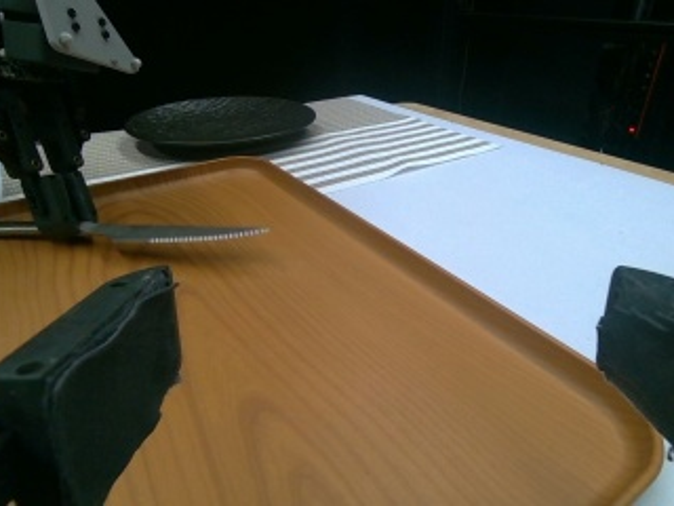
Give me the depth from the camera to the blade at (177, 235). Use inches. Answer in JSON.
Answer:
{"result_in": 11.1}
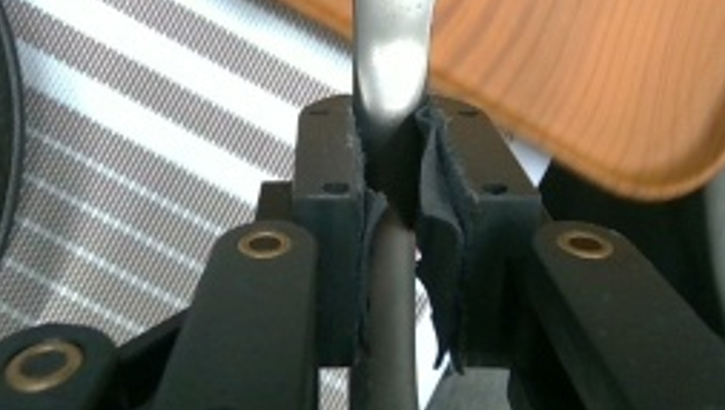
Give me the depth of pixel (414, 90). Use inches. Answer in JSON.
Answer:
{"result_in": 3.7}
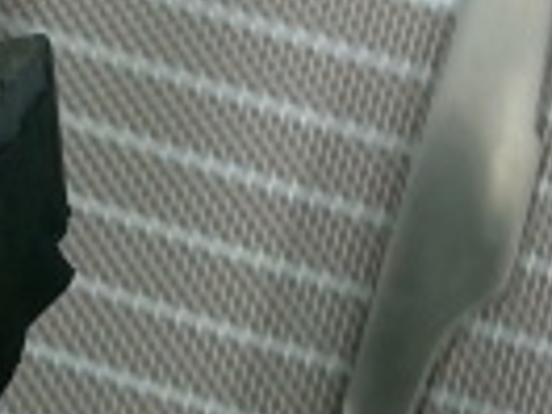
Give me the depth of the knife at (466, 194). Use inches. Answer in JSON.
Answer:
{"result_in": 6.0}
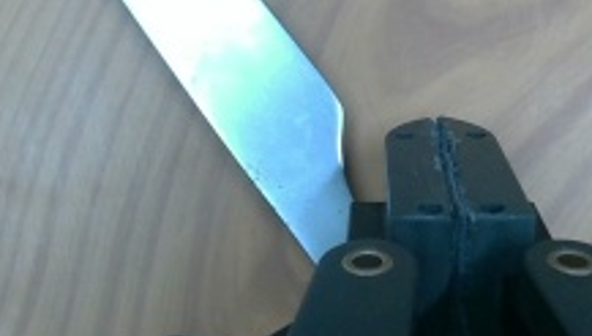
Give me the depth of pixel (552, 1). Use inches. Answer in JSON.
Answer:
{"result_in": 4.3}
